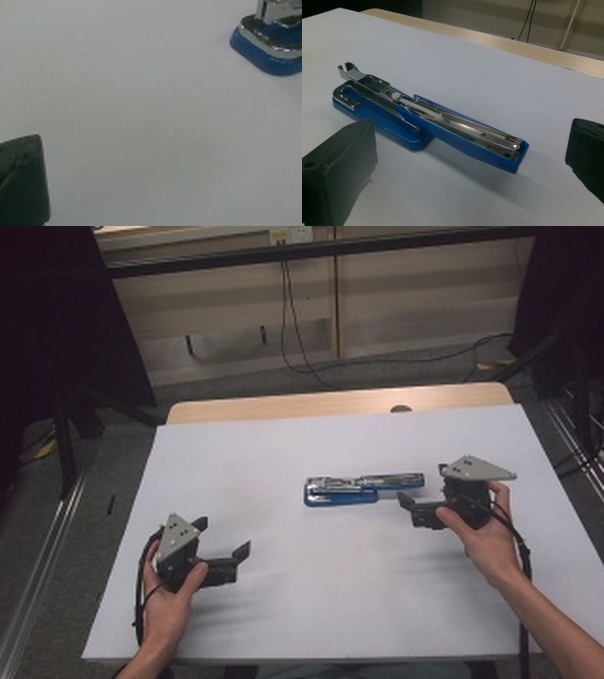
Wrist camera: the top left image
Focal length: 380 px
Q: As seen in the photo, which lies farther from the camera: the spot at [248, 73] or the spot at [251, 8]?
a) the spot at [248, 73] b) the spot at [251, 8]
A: b) the spot at [251, 8]
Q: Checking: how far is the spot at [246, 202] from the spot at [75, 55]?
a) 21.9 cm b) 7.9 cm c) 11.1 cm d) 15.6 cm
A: d) 15.6 cm
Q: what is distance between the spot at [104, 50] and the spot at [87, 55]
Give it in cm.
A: 1.3 cm
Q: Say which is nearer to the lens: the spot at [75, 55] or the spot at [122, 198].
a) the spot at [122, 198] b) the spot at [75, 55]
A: a) the spot at [122, 198]
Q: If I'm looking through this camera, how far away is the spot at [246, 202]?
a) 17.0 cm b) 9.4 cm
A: a) 17.0 cm
